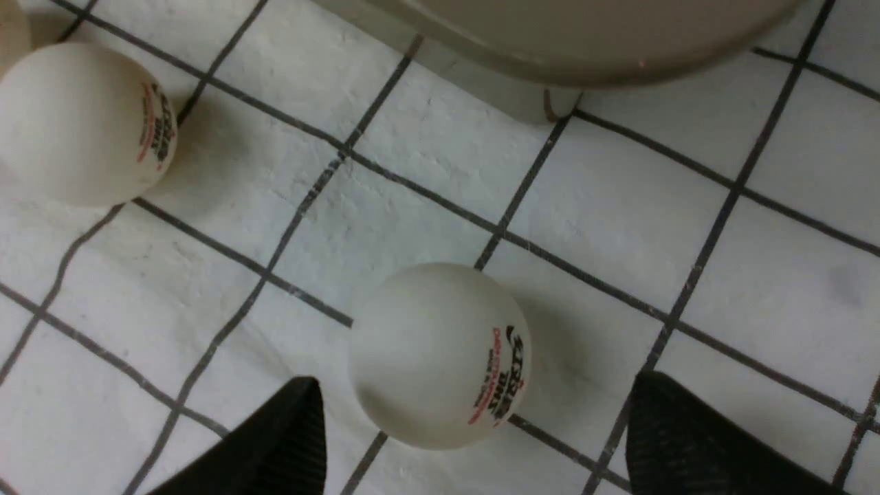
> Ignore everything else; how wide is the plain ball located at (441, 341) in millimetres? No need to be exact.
I'd say 38 millimeters.
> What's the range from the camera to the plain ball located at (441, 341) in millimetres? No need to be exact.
I'd estimate 120 millimeters.
